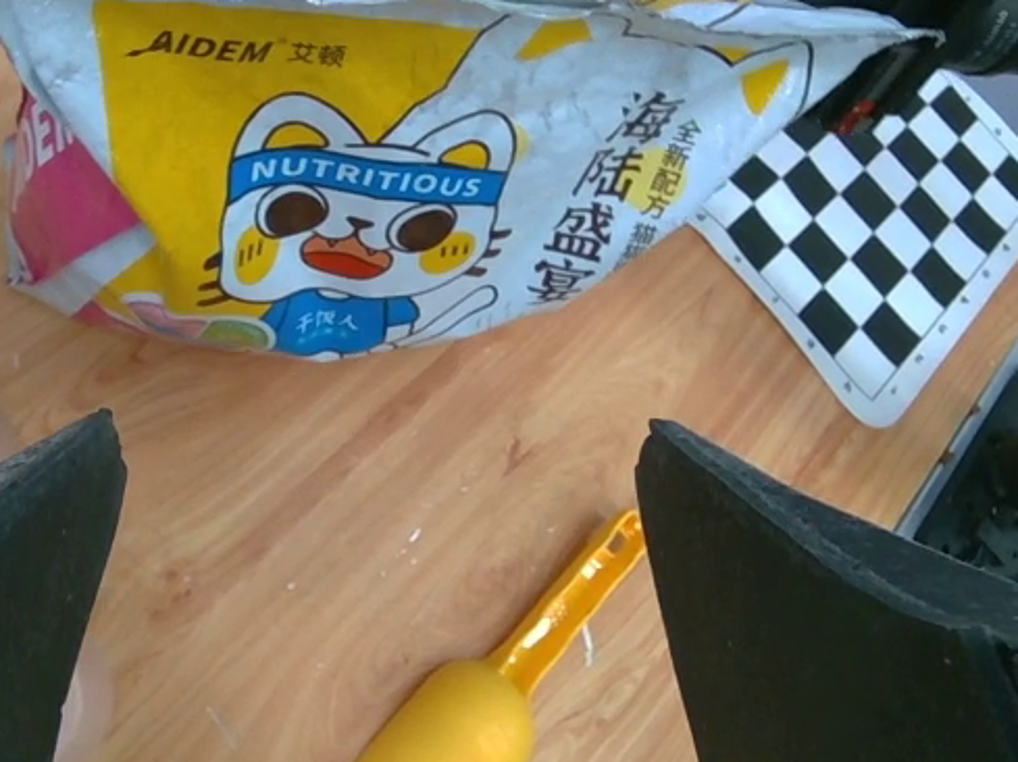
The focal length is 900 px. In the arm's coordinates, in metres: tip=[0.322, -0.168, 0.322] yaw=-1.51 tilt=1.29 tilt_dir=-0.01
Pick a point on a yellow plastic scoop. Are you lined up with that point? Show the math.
Yellow plastic scoop: pixel (446, 754)
Going straight down, the gripper lands at: (205, 605)
Offset right in the picture ≈ 0.109 m
Offset up in the picture ≈ -0.065 m
Picture right, in the arm's axes = (cos(yaw), sin(yaw)) = (cos(-1.51), sin(-1.51)) = (0.061, -0.998)
Picture up, in the arm's axes = (-sin(yaw), cos(yaw)) = (0.998, 0.061)
Move = offset right · picture right + offset up · picture up = 0.109 · (0.061, -0.998) + (-0.065) · (0.998, 0.061) = (-0.058, -0.113) m
New position = tip + move = (0.322, -0.168) + (-0.058, -0.113) = (0.264, -0.281) m
Distance to move = √((-0.058)² + (-0.113)²) = 0.127 m
Lined up (within 0.02 m)? 0.127 ≥ 0.02, so no
